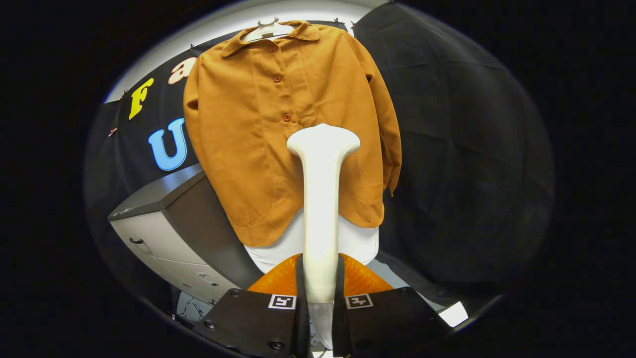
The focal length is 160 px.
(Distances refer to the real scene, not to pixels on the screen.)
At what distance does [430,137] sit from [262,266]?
77.7 centimetres

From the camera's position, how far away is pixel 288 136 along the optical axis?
0.285 meters

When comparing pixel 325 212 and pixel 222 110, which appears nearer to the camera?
pixel 325 212

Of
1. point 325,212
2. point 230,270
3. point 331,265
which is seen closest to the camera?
point 331,265

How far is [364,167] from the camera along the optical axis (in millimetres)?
318

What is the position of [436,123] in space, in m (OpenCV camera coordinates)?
(0.438, -0.272, 0.455)

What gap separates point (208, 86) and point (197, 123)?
0.329 feet

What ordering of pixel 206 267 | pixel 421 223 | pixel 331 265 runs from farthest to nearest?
pixel 421 223 > pixel 206 267 > pixel 331 265

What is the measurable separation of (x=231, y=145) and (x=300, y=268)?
280 millimetres

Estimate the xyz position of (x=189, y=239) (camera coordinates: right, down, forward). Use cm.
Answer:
(-22.8, 10.6, 19.5)

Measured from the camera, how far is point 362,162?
1.035 ft

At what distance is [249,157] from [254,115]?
0.095 metres

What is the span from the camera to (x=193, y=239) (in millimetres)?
206

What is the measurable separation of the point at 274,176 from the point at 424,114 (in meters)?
0.622

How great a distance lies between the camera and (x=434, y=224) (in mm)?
579

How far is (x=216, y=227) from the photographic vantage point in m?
0.294

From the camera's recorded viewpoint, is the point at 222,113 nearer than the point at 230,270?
Yes

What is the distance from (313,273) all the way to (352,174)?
0.808 feet

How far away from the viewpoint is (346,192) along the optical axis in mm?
333

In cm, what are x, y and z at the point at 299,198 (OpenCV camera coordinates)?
(-4.3, 2.9, 32.7)

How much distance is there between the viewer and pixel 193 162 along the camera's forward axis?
28.21 inches

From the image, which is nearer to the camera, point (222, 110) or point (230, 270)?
point (222, 110)

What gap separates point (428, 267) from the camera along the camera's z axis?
0.623 meters
